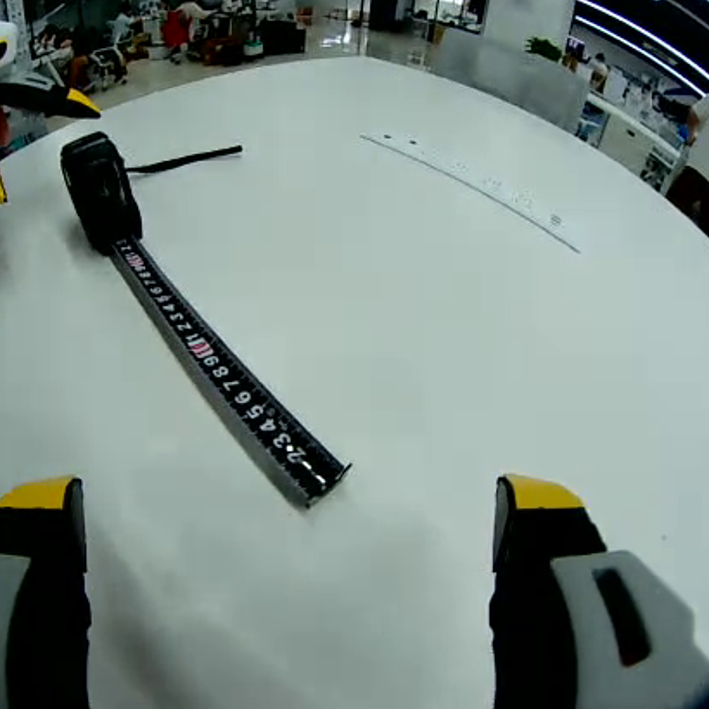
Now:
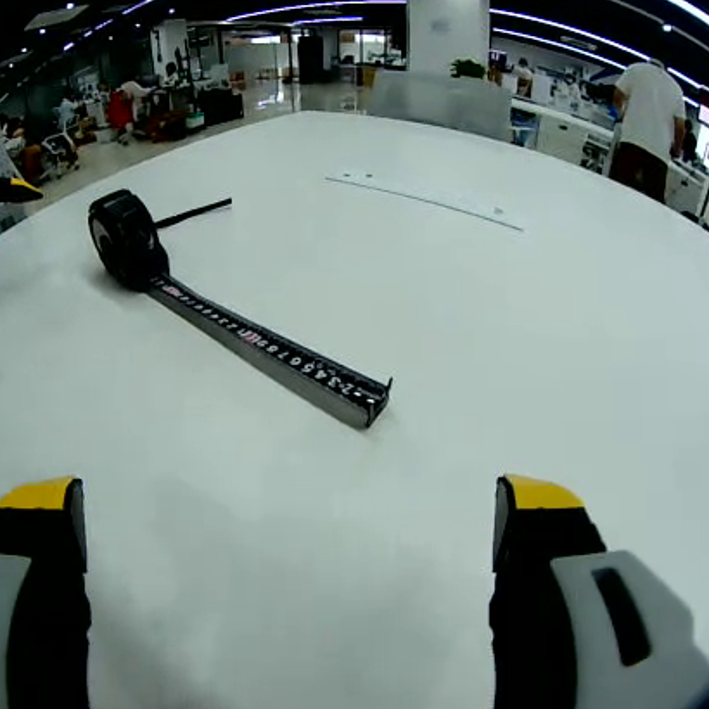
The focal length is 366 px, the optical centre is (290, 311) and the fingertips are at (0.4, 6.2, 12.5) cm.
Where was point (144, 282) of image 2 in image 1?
[109, 245]
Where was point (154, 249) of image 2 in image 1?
[127, 206]
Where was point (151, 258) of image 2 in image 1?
[122, 216]
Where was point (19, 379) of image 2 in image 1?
out of view
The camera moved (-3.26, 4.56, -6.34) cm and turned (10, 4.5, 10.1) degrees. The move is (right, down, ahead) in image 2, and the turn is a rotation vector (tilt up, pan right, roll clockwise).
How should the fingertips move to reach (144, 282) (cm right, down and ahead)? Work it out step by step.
In image 1: (109, 245)
Lens distortion: too large to triangulate
Depth ≈ 31.8 cm
Right of the camera ≈ -13.5 cm
Down from the camera ≈ -2.6 cm
Offset = (right, down, depth) - fingertips = (-13.5, -2.6, 31.8) - (0.4, 6.2, 12.5) = (-13.9, -8.8, 19.3) cm
Would the fingertips close on that exact spot? no
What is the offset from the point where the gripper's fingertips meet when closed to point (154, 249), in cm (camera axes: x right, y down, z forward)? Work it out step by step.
In image 1: (127, 206)
Lens distortion: too large to triangulate
Depth ≈ 31.9 cm
Right of the camera ≈ -12.6 cm
Down from the camera ≈ -5.7 cm
Offset = (right, down, depth) - fingertips = (-12.6, -5.7, 31.9) - (0.4, 6.2, 12.5) = (-13.0, -11.9, 19.4) cm
Would the fingertips close on that exact spot? no
